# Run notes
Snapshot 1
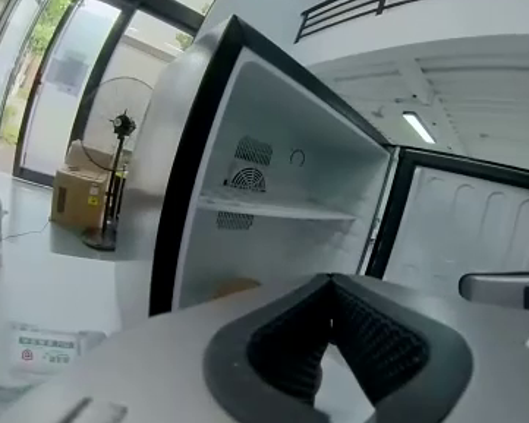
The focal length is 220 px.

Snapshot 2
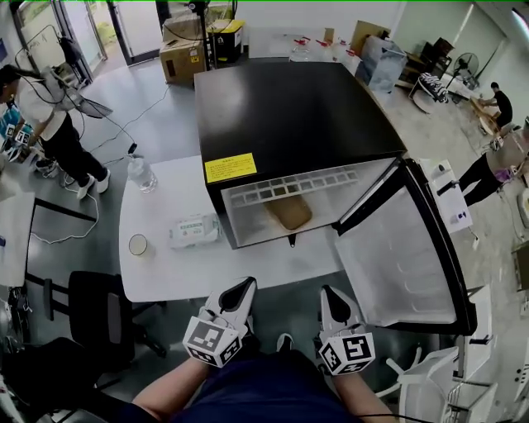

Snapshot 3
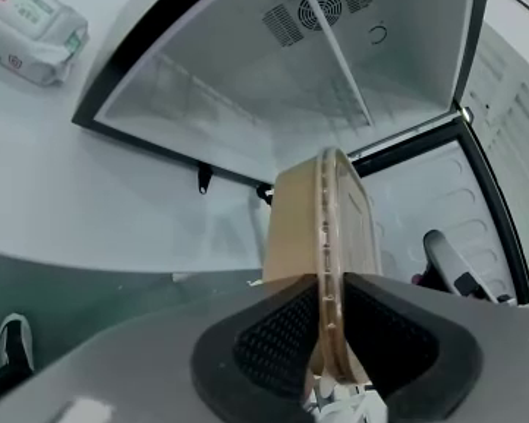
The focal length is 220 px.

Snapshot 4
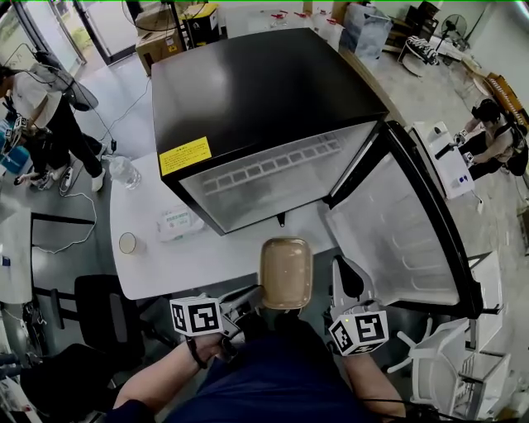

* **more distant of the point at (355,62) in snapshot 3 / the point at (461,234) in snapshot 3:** the point at (355,62) in snapshot 3
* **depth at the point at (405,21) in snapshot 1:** 48 in
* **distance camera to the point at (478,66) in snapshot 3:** 52 in
